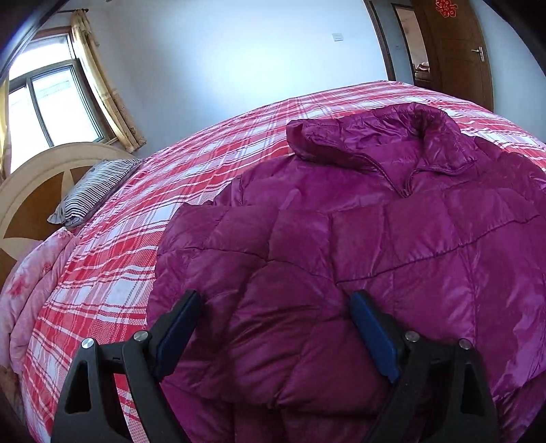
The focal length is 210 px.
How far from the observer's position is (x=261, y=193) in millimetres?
202

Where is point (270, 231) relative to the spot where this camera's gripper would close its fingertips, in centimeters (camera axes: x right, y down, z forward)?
(-0.3, -3.7, 0.9)

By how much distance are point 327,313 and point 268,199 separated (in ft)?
0.399

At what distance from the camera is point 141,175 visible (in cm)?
72.1

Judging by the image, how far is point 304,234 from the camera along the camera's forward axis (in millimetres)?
137

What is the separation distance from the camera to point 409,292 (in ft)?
0.308

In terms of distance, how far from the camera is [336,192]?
0.176m

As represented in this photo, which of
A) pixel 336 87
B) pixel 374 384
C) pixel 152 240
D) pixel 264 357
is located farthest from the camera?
pixel 336 87

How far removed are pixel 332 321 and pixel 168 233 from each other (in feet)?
0.466

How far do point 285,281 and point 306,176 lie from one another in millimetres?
123

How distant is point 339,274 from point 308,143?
0.139 metres

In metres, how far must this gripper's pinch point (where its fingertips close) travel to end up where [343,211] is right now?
0.078

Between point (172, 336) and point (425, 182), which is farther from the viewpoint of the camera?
point (425, 182)

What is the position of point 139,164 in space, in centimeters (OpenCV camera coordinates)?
(-82.0, -43.0, 103.1)

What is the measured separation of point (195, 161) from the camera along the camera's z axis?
1.665 feet

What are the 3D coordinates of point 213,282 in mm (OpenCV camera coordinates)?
(-35, 27, 116)

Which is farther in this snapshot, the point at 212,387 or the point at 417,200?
the point at 417,200

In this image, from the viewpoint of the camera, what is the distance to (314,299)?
0.350 ft

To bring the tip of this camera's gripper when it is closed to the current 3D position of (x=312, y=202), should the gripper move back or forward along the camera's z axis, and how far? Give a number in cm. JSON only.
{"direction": "forward", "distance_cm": 4.5}

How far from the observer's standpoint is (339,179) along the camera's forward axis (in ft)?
0.609

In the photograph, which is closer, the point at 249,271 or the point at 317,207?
the point at 249,271

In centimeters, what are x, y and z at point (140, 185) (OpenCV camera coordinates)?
(-46.2, -17.1, 60.1)

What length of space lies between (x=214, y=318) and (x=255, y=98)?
2.007 m

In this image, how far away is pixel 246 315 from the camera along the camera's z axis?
0.101 meters

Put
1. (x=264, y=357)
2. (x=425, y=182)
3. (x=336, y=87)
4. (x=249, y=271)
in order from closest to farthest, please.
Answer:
(x=264, y=357), (x=249, y=271), (x=425, y=182), (x=336, y=87)

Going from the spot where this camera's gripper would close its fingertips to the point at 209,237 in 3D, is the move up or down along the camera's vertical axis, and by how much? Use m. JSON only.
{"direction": "up", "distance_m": 0.033}

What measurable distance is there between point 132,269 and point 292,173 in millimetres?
246
